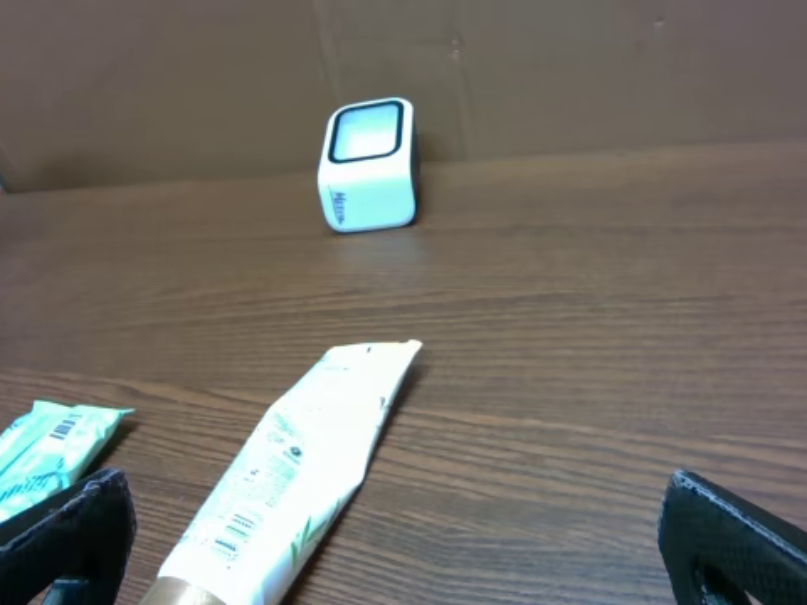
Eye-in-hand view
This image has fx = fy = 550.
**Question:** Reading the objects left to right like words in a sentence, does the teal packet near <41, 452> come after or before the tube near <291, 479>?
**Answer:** before

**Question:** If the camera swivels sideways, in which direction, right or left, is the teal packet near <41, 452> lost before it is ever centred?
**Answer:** right

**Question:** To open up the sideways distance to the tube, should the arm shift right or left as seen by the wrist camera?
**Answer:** right

